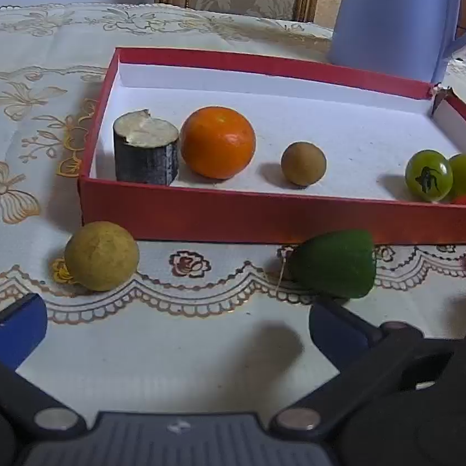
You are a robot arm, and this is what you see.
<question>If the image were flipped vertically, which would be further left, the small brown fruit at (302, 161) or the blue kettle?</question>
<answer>The small brown fruit.</answer>
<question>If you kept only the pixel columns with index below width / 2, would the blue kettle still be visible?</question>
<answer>No.</answer>
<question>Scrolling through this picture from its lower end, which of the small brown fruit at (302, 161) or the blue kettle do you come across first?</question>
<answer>The small brown fruit.</answer>
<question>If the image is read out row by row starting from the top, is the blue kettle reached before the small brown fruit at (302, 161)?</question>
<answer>Yes.</answer>
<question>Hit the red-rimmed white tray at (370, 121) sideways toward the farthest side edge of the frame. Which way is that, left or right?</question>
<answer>Left.</answer>
